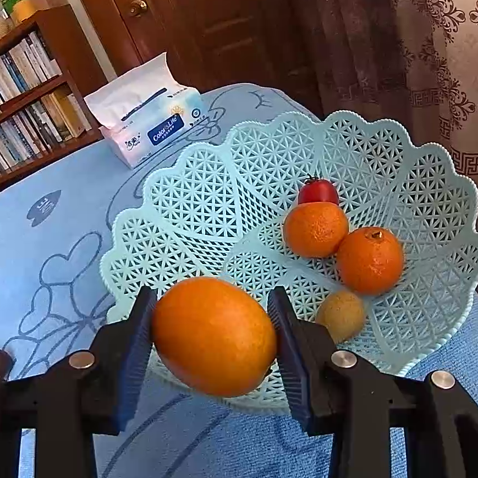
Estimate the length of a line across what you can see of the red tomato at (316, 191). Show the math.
Actual span ~ 2.6 cm
Endpoints: (299, 191), (337, 192)
Apparent span = sqrt((337 - 299)**2 + (192 - 191)**2) = 38 px
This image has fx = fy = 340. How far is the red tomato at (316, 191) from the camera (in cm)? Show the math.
Distance = focal length * actual span / apparent span = 340 * 2.6 / 38 = 23.3 cm
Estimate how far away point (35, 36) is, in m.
1.03
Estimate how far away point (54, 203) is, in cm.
43.2
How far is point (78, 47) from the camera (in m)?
1.14
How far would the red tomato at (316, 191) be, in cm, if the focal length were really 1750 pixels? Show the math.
Distance = focal length * actual span / apparent span = 1750 * 2.6 / 38 = 119.7 cm
